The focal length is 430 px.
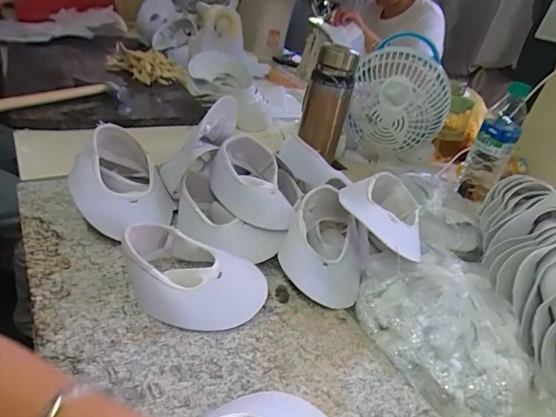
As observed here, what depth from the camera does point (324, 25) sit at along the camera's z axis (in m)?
1.355

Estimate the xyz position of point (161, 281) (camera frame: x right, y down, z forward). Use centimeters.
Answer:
(-11.7, 7.3, 43.0)

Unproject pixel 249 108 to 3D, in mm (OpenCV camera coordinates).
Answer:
(-59, -210, 905)

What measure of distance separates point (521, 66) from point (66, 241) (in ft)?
2.760

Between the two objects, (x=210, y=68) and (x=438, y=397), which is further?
(x=210, y=68)

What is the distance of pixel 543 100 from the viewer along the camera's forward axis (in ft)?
2.513

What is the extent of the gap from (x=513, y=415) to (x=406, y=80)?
21.87 inches

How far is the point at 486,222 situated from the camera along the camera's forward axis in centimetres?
62.5

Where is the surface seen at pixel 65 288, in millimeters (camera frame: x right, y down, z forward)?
(-220, 82, 444)

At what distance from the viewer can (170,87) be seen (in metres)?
1.000

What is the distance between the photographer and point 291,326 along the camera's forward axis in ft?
1.480

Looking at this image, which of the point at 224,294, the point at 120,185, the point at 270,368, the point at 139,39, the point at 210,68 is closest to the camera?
the point at 270,368

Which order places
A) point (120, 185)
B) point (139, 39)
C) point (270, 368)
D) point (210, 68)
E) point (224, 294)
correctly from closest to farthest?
point (270, 368) < point (224, 294) < point (120, 185) < point (210, 68) < point (139, 39)

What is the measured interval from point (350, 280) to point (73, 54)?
41.59 inches

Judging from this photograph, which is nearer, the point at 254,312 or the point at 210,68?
the point at 254,312

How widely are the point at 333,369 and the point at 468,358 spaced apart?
135 mm

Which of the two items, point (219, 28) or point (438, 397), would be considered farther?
point (219, 28)

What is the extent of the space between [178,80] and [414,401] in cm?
91.9

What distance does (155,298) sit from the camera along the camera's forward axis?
0.430m

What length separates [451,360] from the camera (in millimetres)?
421

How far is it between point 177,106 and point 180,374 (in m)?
0.660

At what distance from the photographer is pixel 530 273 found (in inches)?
19.18

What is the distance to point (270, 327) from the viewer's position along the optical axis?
1.458 ft
